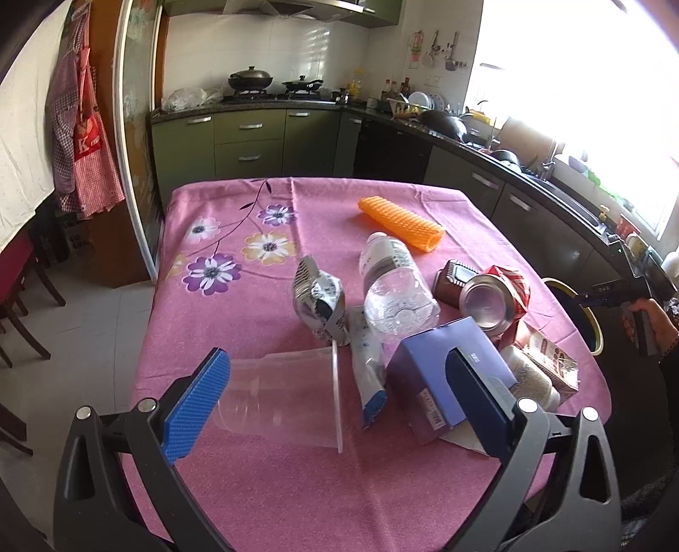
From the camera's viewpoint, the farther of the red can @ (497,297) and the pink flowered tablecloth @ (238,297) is the pink flowered tablecloth.
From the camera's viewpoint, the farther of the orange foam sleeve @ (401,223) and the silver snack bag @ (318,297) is the orange foam sleeve.
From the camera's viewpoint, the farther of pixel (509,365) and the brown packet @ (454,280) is the brown packet @ (454,280).
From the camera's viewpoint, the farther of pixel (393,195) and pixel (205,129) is pixel (205,129).
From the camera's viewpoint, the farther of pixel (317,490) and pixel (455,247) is pixel (455,247).
